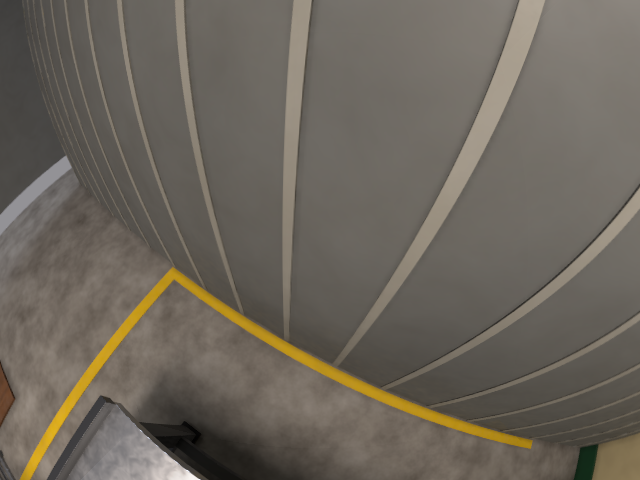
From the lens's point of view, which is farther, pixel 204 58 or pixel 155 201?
pixel 155 201

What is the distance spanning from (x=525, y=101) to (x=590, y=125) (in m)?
0.136

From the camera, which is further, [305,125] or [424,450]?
[424,450]

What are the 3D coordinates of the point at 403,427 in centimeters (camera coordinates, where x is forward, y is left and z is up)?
(142.2, -56.6, -127.0)

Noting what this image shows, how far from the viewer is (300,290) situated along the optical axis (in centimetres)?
112.5

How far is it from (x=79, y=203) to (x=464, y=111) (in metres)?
3.783

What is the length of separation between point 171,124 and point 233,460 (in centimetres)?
182.6

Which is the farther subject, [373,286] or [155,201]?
[155,201]

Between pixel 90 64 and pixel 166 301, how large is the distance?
5.648 feet

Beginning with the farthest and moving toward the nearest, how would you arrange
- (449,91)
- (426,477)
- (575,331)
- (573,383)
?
1. (426,477)
2. (573,383)
3. (575,331)
4. (449,91)

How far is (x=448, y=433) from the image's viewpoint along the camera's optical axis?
1382 mm

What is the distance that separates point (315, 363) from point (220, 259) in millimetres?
947

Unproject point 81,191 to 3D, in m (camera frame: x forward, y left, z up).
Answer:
(2.443, 3.130, 0.637)

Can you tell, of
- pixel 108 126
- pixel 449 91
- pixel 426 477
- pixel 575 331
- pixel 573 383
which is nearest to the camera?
pixel 449 91

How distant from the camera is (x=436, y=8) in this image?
27.7cm

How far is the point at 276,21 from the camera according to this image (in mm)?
405

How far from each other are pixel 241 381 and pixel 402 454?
1197 millimetres

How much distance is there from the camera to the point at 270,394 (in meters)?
1.508

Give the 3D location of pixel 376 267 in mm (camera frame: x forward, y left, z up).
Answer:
(781, -170, -83)

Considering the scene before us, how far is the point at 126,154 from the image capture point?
113.1 centimetres

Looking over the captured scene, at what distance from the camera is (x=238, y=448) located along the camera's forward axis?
48.90 inches

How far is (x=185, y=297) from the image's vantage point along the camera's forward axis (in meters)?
1.858

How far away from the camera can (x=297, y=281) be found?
1081 millimetres
